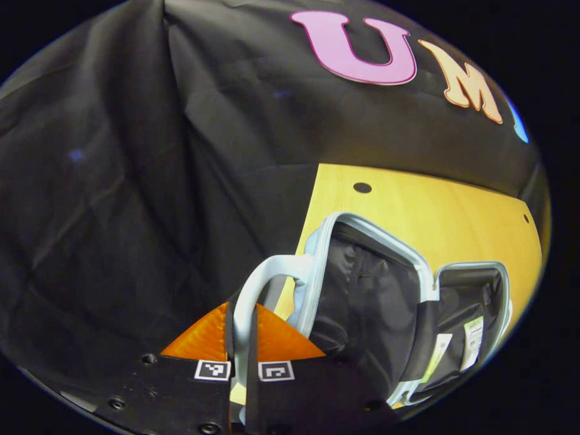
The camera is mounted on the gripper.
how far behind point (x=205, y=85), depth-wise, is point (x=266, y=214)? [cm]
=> Estimated 37 centimetres.
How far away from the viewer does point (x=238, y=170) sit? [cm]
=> The camera is 67 centimetres from point (x=238, y=170).
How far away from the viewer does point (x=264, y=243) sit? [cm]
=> 91 centimetres from the camera.
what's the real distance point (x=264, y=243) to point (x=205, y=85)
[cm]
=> I get 76 centimetres.
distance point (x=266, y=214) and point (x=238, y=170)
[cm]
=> It's about 24 centimetres.
